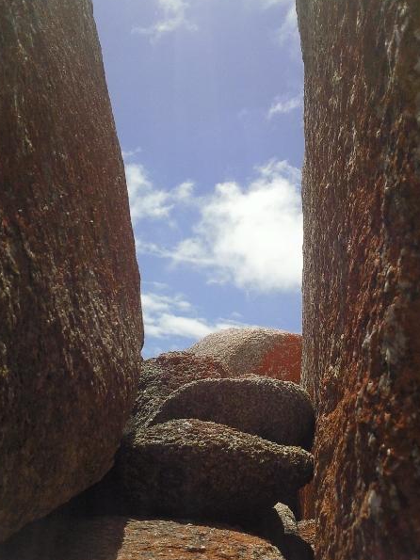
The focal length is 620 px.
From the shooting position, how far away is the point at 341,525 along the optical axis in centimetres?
146

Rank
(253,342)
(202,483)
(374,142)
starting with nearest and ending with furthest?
(374,142) < (202,483) < (253,342)

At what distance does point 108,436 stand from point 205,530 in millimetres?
492

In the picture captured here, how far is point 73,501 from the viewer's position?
100 inches

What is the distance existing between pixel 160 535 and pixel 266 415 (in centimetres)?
81

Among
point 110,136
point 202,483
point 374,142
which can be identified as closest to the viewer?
point 374,142

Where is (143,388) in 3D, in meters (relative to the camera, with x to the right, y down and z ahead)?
(-0.36, 0.59, 3.41)

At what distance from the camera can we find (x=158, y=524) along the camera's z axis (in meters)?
2.31

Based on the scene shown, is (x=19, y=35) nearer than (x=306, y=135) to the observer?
Yes

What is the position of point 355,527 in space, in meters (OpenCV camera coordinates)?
(0.32, 0.54, 1.35)

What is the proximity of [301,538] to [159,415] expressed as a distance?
86cm

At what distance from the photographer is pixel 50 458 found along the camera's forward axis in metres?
1.83

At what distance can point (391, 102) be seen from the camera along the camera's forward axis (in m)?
1.38

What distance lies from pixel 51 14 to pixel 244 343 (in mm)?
4741

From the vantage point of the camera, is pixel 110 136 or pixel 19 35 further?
pixel 110 136

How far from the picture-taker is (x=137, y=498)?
2520mm

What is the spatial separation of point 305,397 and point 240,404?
338mm

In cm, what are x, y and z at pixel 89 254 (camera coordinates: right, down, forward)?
(-43, -9, 226)

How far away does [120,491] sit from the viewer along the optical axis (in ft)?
8.38

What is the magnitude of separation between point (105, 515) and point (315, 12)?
6.97 feet

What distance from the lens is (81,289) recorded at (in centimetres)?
210

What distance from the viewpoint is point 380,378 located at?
4.35 ft
